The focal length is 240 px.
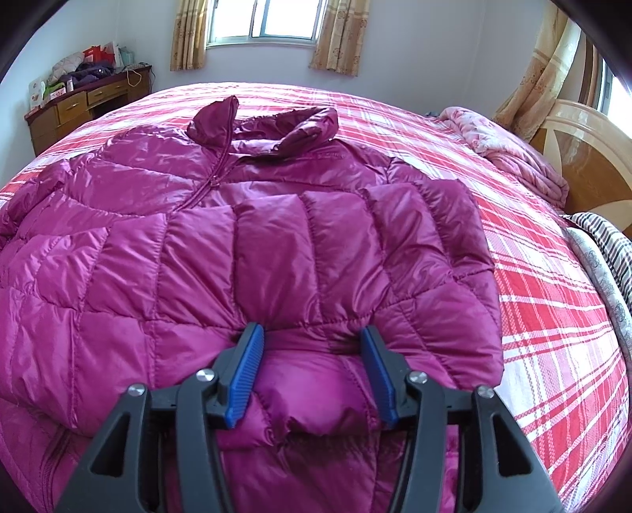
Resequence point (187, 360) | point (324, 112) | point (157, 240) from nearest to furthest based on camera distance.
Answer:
1. point (187, 360)
2. point (157, 240)
3. point (324, 112)

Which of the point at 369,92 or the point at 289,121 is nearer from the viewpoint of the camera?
the point at 289,121

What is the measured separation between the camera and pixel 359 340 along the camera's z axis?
0.388ft

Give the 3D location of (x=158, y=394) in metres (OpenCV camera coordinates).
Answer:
(-0.053, 0.044, 0.065)

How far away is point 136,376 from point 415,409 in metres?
0.112

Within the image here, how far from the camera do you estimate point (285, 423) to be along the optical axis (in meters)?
0.080

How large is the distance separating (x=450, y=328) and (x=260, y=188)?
0.548ft

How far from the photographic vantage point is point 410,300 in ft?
0.407

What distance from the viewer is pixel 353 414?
0.085 meters

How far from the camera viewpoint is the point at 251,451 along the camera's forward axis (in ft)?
0.251

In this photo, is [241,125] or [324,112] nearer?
[324,112]

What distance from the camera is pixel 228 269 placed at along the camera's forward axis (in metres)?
0.125

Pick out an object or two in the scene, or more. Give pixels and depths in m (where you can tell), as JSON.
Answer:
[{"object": "red-and-white plaid bedspread", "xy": [553, 316]}, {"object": "pink quilt", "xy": [509, 153]}, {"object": "headboard", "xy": [584, 157]}, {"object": "magenta quilted puffer jacket", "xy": [196, 237], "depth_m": 0.128}]

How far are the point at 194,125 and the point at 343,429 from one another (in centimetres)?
33.5

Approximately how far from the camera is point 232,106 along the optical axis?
8.42 inches

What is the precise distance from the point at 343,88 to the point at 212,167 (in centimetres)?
193.3

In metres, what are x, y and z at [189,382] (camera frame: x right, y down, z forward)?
(-0.040, 0.038, 0.069)

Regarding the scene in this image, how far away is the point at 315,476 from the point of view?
74 mm
